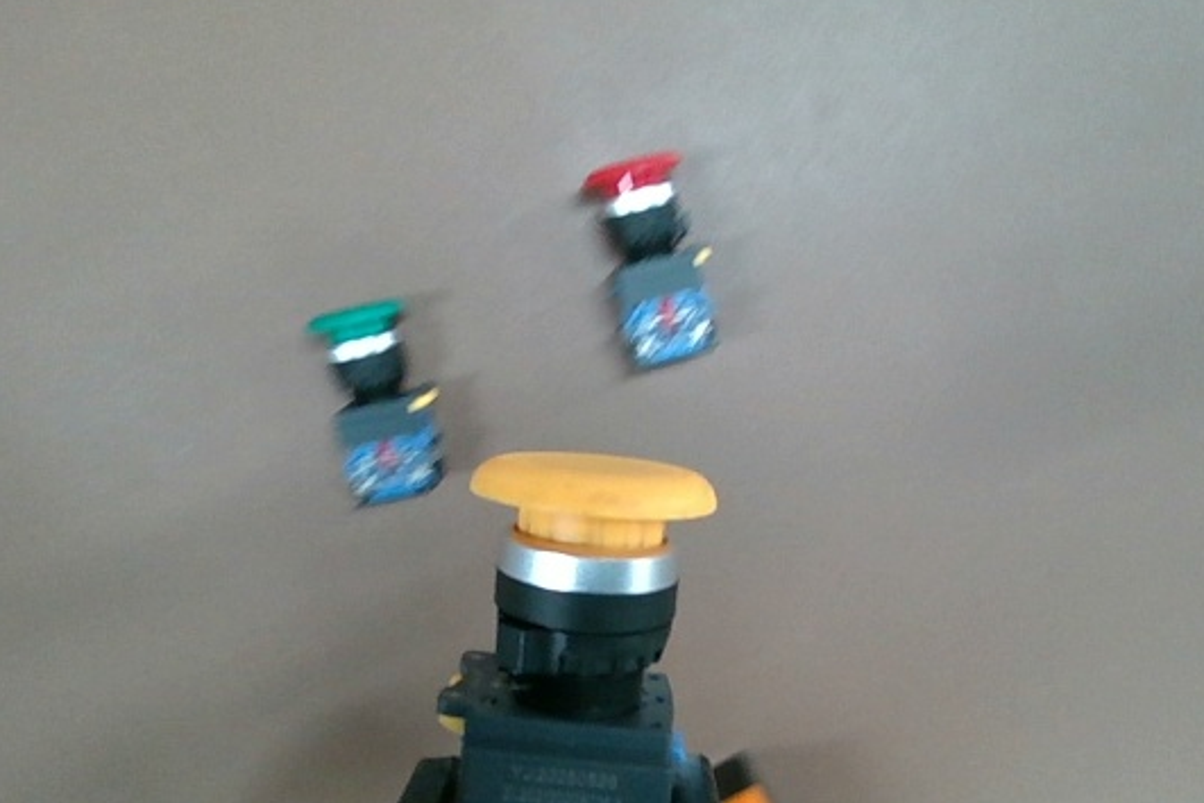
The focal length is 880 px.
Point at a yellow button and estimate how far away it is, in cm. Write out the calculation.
Position in the image: (581, 500)
Endpoints: (473, 490), (708, 514)
Apparent span = √((708 − 473)² + (514 − 490)²) = 236 px
Actual span ≈ 3.7 cm
Distance = focal length × actual span ÷ apparent span = 880 × 3.7 ÷ 236 = 13.8 cm
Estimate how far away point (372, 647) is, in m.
0.400
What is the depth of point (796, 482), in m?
0.385
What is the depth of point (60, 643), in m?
0.398
